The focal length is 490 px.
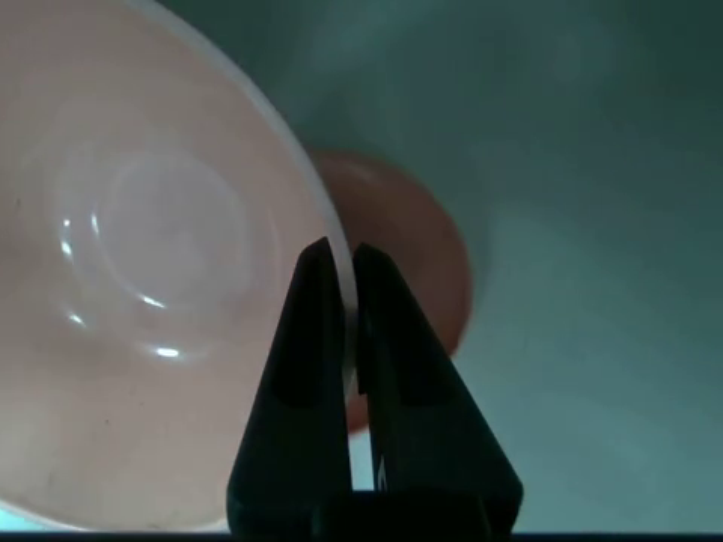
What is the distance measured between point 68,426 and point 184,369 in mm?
42

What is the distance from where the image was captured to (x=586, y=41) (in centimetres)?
28.7

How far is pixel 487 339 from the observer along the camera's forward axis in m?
0.214

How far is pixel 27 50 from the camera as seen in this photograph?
12.8 centimetres

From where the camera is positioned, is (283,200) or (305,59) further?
(305,59)

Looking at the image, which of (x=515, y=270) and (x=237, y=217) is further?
(x=515, y=270)

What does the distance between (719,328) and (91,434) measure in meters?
0.243

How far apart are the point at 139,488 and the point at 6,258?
9.3 centimetres

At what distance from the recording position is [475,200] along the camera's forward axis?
0.813 ft

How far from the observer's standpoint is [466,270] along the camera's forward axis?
9.21 inches

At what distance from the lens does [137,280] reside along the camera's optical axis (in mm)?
170

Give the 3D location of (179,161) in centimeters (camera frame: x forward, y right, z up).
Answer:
(15.3, -5.9, 3.5)

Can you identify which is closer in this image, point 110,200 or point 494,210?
point 110,200

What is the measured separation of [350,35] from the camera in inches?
11.96

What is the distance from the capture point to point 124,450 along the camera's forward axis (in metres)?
0.154

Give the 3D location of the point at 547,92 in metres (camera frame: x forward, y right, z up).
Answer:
(0.274, 0.100, 0.097)

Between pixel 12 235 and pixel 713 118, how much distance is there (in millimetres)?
317

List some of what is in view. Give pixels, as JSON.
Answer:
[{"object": "red bowl", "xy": [411, 264]}]
